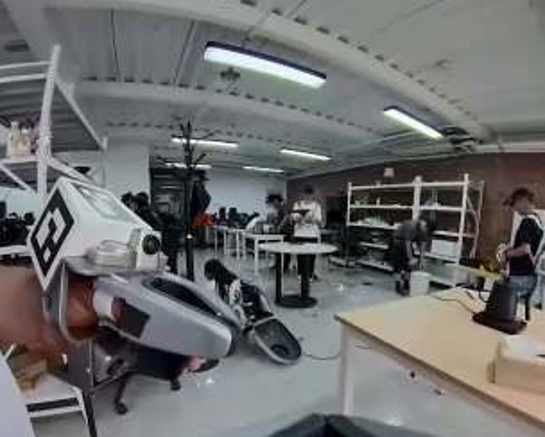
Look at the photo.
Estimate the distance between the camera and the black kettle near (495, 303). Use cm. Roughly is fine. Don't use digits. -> Seventy-eight centimetres
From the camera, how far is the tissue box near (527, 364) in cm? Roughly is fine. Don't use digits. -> Thirty-nine centimetres
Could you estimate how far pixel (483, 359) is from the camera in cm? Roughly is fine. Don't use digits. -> Fifty-six centimetres
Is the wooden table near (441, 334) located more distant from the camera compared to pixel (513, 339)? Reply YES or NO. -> YES
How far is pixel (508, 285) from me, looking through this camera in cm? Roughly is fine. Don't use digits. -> Seventy-seven centimetres
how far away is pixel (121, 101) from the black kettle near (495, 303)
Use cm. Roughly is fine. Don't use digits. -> Five hundred nine centimetres
